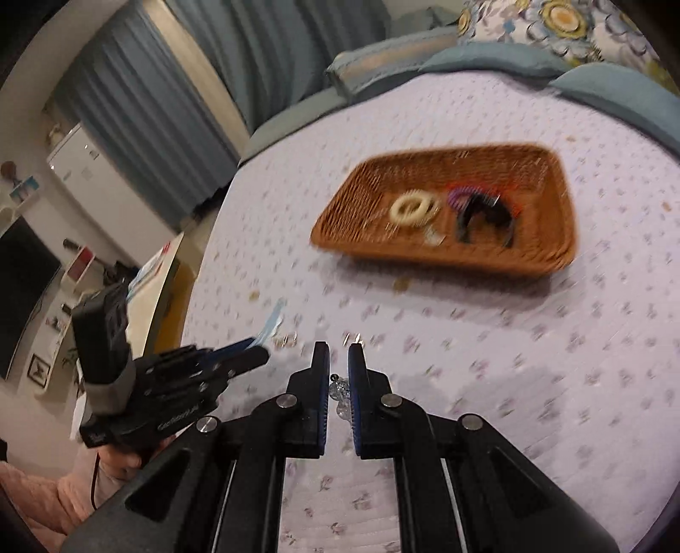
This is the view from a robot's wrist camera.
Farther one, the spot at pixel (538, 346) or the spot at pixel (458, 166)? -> The spot at pixel (458, 166).
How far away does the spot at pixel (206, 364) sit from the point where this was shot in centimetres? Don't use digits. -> Twenty centimetres.
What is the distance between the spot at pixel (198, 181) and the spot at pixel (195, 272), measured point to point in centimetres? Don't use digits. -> One hundred fifty-six centimetres.
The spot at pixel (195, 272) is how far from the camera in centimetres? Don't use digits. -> One hundred three centimetres.
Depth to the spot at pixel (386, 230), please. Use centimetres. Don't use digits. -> Thirty-three centimetres.
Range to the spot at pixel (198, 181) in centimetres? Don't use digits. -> Two hundred nine centimetres.
